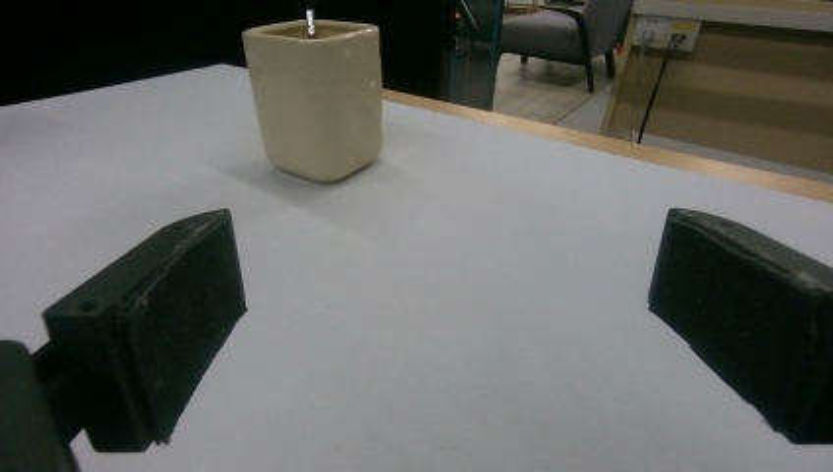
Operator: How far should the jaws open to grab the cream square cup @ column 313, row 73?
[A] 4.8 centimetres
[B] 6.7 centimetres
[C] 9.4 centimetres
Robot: C
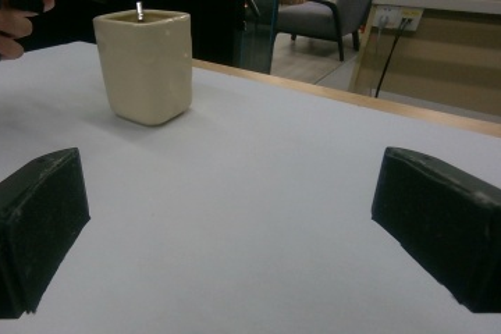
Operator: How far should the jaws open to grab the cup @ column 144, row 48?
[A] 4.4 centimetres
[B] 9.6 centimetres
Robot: B
